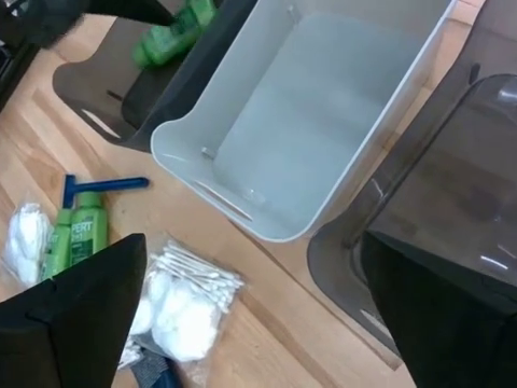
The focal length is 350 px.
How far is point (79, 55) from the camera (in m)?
0.452
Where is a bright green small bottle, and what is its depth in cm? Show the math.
Pixel: (91, 224)
Edges: (71, 228), (107, 228)
Size in the image = 107 - 71 = 36 px
Physical size: about 3.6 cm
Depth = focal length * physical size / size in the image = 350 * 3.6 / 36 = 35.0 cm
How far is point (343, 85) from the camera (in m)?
0.286
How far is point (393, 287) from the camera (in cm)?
9.6
